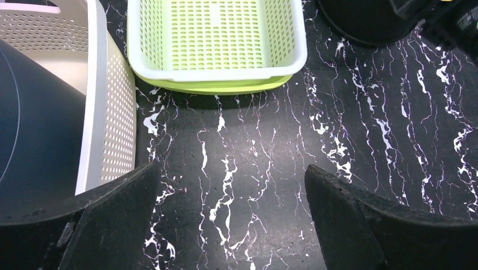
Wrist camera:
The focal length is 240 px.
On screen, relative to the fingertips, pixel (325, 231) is lower.
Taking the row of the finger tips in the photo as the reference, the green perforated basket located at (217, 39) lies above it.
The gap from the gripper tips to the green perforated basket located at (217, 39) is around 38.1 cm.
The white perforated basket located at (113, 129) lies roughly 22.4 cm from the fingertips.
